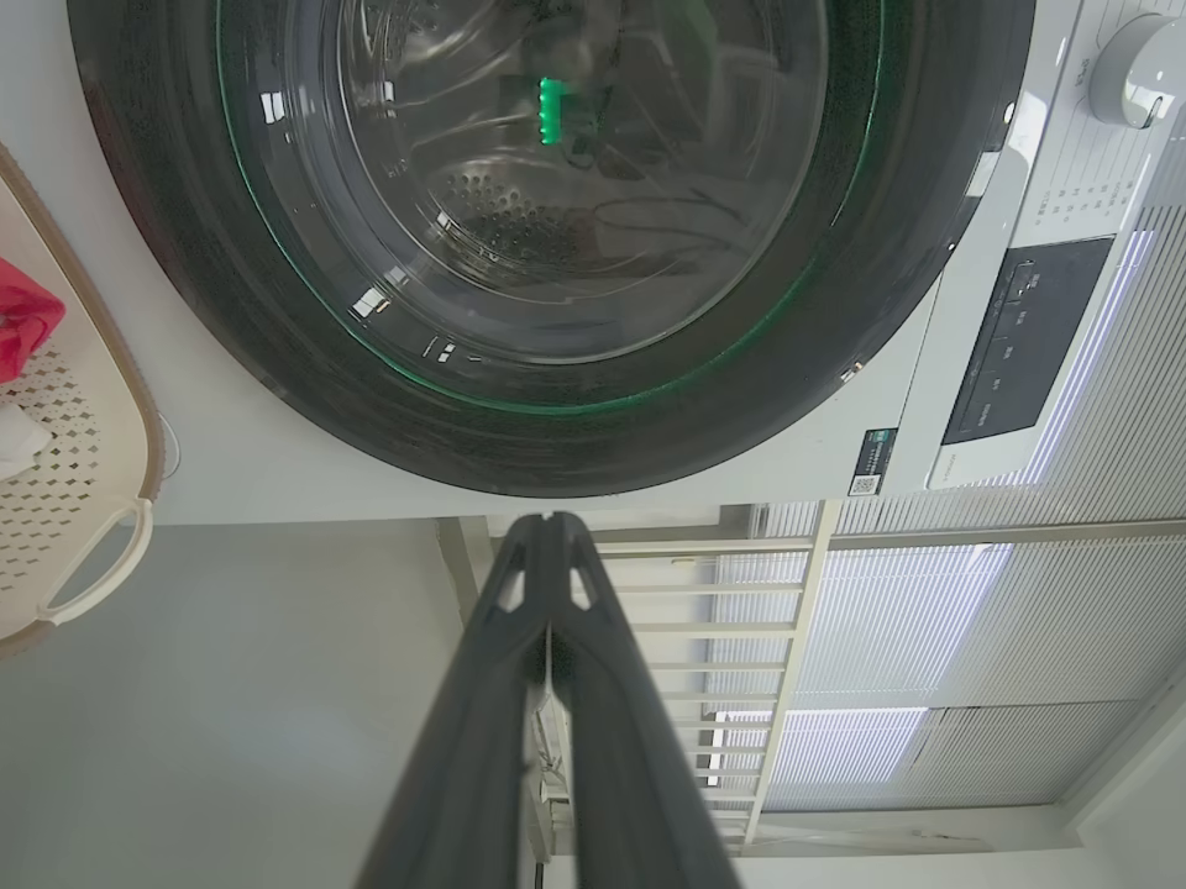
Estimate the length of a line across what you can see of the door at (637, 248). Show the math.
Actual size ≈ 47.1 cm
Endpoints: (151, 248), (955, 248)
Apparent size = 955 − 151 = 804 px
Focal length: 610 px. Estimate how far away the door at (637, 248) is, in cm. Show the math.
Depth = focal length × actual size ÷ apparent size = 610 × 47.1 ÷ 804 = 35.7 cm
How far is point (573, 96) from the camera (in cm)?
37.7
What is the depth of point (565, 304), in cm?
42.8
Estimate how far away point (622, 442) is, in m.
0.419
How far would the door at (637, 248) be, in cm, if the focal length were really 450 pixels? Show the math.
Depth = focal length × actual size ÷ apparent size = 450 × 47.1 ÷ 804 = 26.4 cm
